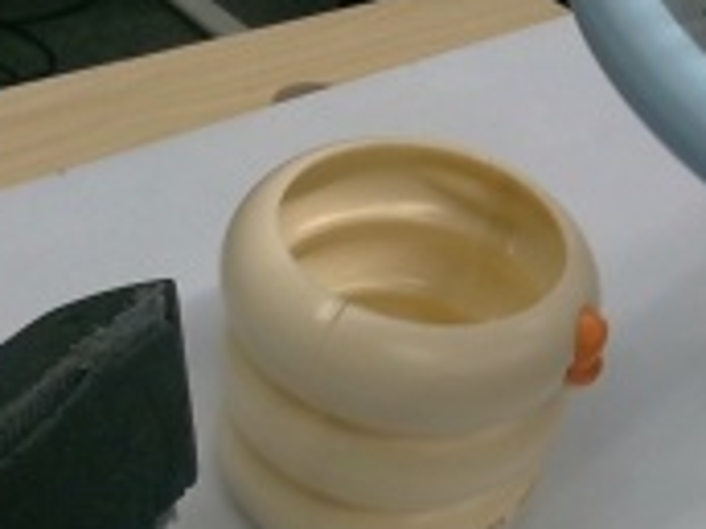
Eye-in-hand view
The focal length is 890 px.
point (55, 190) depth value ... 39 cm
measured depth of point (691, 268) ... 40 cm
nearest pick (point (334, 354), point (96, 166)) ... point (334, 354)
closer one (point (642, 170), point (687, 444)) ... point (687, 444)
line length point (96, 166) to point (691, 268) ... 27 cm
